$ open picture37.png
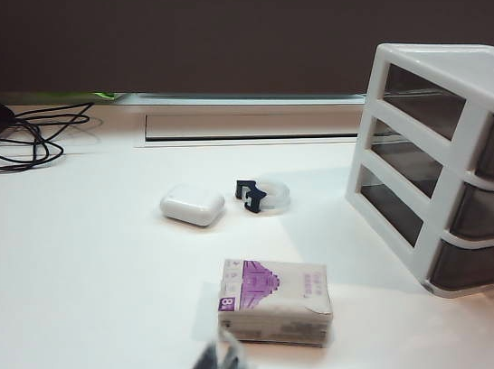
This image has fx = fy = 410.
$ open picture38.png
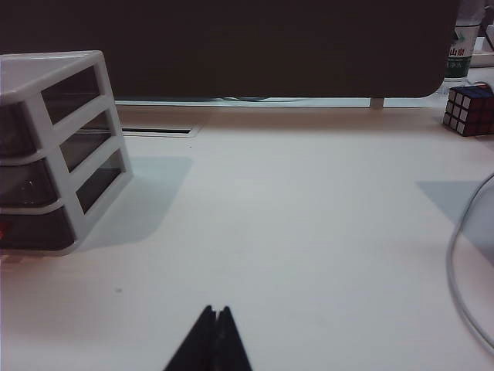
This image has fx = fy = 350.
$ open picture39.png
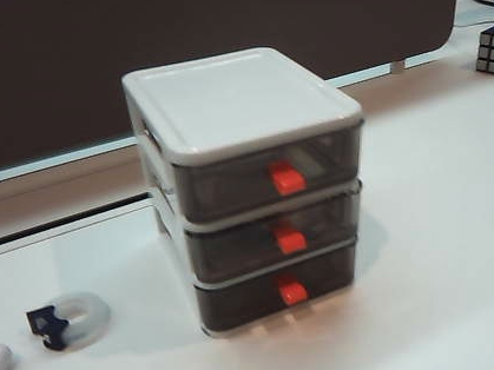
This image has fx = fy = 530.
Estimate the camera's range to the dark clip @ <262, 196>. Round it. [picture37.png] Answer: roughly 41 centimetres
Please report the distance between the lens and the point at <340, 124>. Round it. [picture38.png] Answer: roughly 60 centimetres
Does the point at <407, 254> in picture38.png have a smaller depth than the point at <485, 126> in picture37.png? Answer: no
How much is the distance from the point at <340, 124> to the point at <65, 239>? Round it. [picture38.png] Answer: roughly 45 centimetres
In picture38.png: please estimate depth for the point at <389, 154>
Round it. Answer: roughly 50 centimetres
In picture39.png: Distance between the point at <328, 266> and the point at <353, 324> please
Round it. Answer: roughly 5 centimetres
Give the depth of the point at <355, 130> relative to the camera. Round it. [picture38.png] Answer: roughly 58 centimetres
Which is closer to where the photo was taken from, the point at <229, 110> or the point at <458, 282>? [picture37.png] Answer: the point at <458, 282>
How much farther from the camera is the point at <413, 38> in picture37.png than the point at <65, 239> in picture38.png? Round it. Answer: 33 centimetres
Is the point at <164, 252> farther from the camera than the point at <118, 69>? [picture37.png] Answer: no
